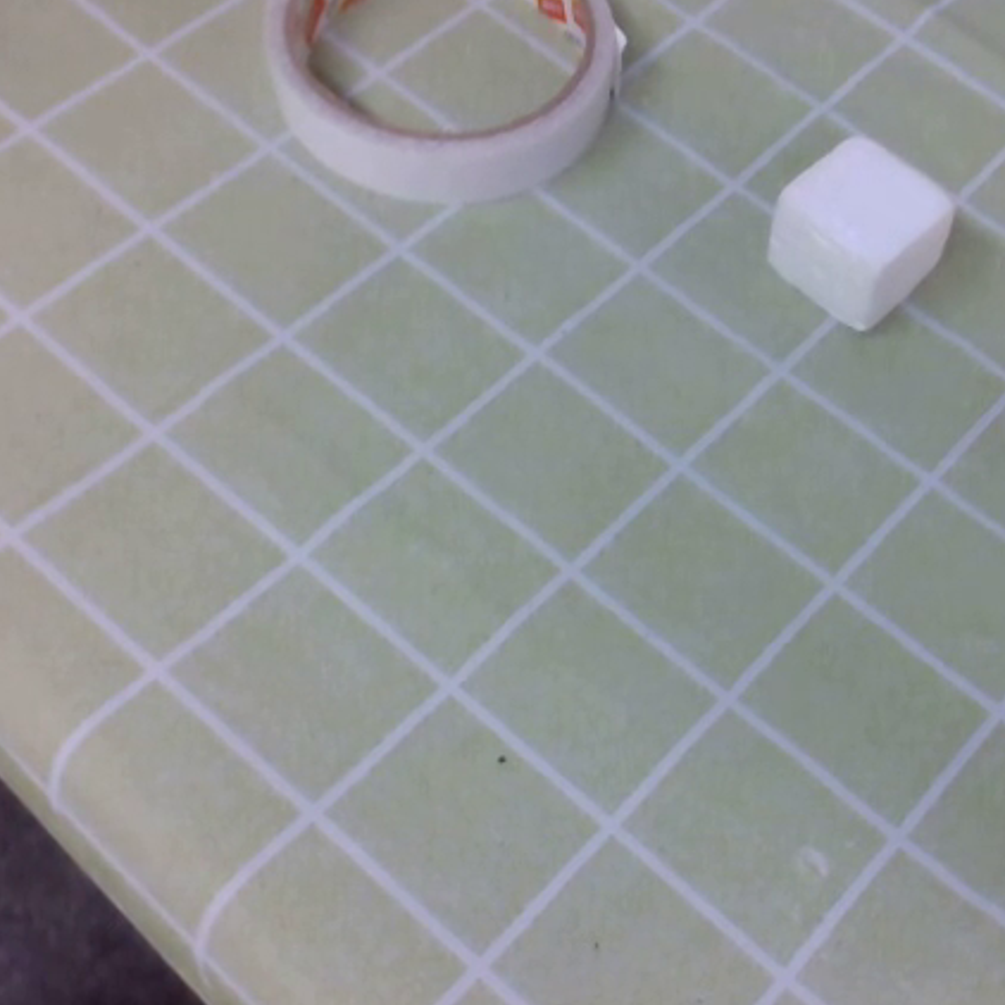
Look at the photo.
To grasp the white cube at (x=863, y=220), what opening width is needed in cm?
Probably around 4.2 cm.

What's the camera's distance to the white cube at (x=863, y=220) in cm?
Somewhere near 37.3 cm.

